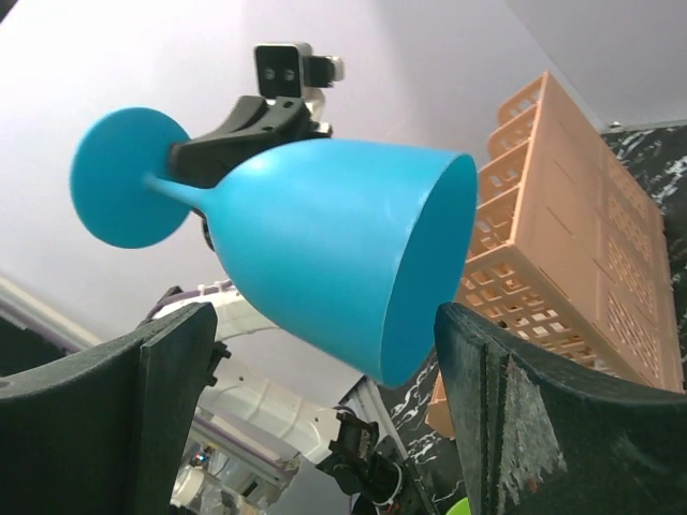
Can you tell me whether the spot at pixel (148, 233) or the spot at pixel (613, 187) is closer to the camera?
the spot at pixel (148, 233)
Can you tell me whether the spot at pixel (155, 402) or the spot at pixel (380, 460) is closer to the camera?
the spot at pixel (155, 402)
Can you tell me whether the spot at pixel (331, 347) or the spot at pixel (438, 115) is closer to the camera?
the spot at pixel (331, 347)
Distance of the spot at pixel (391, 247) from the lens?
12.4 centimetres
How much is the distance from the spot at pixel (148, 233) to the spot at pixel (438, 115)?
71.3 centimetres
